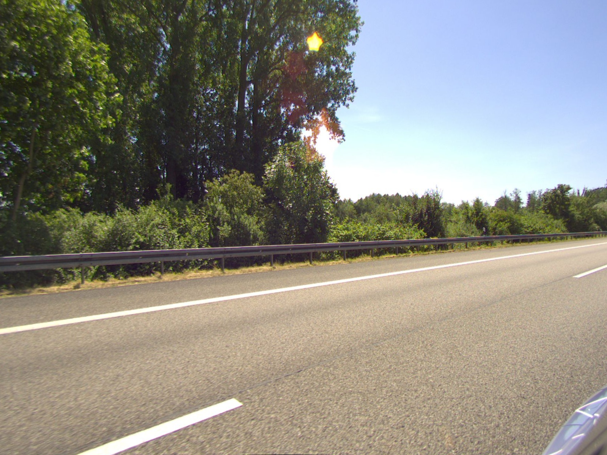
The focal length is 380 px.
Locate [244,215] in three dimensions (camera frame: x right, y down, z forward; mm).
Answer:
(-2355, -471, 14828)

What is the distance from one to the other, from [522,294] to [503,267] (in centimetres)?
564

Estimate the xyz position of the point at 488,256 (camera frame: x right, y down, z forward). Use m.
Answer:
(8.07, 1.22, 16.93)

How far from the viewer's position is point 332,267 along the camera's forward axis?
42.0 ft

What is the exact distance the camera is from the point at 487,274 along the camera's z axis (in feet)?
36.8

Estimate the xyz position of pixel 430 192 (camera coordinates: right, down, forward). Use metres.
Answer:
(8.58, -2.29, 25.90)

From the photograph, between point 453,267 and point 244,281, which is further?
point 453,267

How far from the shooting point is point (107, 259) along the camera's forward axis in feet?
30.0

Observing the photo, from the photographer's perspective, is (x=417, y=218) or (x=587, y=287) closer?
(x=587, y=287)

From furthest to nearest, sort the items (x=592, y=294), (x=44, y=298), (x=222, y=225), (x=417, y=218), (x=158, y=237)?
(x=417, y=218), (x=222, y=225), (x=158, y=237), (x=592, y=294), (x=44, y=298)

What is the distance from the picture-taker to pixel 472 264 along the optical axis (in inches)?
540

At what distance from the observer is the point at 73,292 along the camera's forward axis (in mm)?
7697

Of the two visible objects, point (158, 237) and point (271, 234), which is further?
point (271, 234)

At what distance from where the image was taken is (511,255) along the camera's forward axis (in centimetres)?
1776

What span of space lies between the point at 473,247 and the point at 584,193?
160 feet

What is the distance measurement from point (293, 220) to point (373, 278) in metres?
6.49

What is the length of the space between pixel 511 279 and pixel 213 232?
9.89 m

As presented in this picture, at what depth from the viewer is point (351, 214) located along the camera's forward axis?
22950 millimetres

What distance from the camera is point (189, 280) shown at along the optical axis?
958 centimetres

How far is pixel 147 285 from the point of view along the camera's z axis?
867 centimetres

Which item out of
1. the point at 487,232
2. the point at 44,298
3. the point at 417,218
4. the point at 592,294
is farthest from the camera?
the point at 487,232

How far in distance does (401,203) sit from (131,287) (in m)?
19.5

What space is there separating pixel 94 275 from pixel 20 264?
2.99 meters
